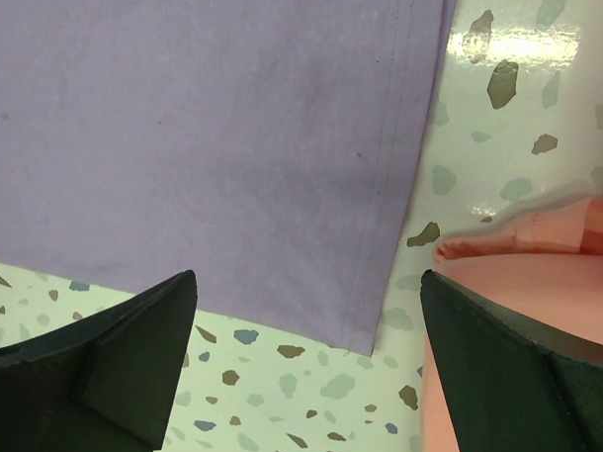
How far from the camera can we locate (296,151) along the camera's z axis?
0.693ft

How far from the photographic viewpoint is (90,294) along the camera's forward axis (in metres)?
0.292

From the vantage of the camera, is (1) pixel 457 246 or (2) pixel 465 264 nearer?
(2) pixel 465 264

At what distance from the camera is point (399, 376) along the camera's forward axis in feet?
0.792

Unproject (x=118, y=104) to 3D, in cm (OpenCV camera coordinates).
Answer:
(-10.8, -7.1, 23.1)

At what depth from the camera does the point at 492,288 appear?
0.167 m

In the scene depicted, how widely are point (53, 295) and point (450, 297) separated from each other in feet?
0.995

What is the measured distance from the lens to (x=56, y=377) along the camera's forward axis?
68mm

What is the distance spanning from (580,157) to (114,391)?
0.204 metres

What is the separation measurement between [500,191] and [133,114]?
0.207 metres

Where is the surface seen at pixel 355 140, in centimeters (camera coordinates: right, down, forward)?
(2.8, -4.4, 20.1)

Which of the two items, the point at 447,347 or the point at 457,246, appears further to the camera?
the point at 457,246

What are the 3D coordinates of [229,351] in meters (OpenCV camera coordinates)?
(-0.050, 0.088, 0.273)

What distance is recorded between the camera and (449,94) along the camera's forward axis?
182 mm

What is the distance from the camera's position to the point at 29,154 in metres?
0.261

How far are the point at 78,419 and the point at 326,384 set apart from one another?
206 millimetres

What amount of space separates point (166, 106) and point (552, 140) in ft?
0.656

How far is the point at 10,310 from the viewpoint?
324mm

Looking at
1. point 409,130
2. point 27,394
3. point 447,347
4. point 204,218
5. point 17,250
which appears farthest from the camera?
point 17,250

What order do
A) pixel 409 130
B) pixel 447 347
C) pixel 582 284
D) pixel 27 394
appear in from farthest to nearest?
1. pixel 409 130
2. pixel 582 284
3. pixel 447 347
4. pixel 27 394

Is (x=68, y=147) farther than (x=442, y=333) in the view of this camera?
Yes

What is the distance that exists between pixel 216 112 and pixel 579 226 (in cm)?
18.8

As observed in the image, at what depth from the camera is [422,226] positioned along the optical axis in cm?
20.6
